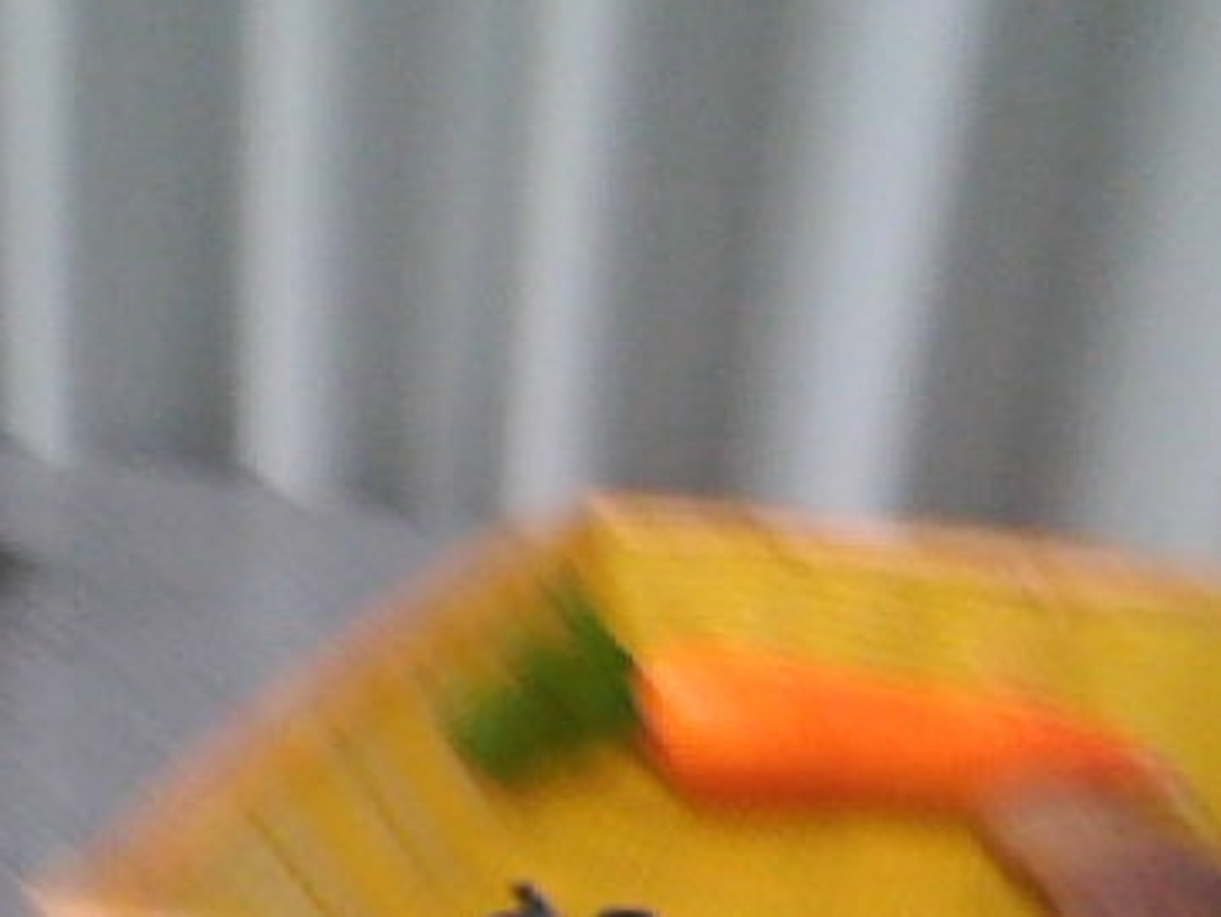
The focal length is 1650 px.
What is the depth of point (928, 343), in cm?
65.4
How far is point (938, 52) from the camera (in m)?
0.61
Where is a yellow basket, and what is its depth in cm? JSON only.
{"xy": [309, 874], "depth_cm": 36.0}
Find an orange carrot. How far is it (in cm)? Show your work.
Position in the image: (745, 729)
Endpoints: (642, 719), (1132, 742)
Size in the image = √((1132 - 642)² + (742 - 719)²) = 491 px
Actual size ≈ 13.1 cm
Depth = focal length · actual size / size in the image = 1650 · 13.1 / 491 = 44.0 cm
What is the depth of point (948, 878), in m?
0.43
